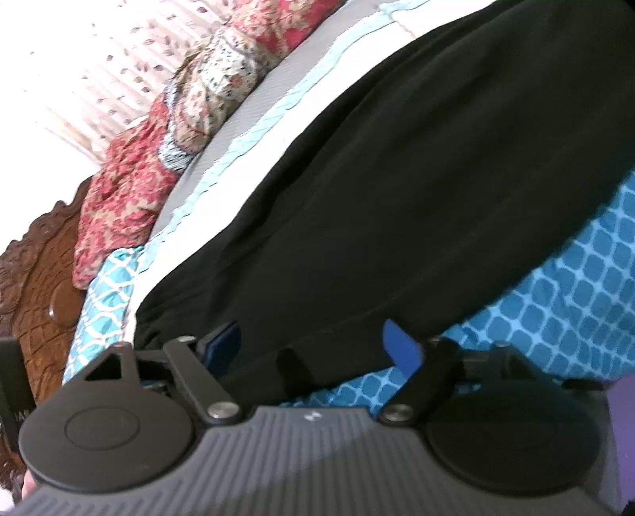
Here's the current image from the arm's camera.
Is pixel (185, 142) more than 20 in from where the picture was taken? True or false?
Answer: true
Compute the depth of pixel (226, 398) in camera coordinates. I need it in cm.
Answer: It's 6.1 cm away.
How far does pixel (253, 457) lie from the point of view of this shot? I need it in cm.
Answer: 4.3 cm, roughly.
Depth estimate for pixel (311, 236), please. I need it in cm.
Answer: I'd say 19.1 cm.
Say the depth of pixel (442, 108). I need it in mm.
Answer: Maybe 143 mm.
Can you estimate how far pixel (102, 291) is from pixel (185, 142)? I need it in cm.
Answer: That's roughly 52.2 cm.
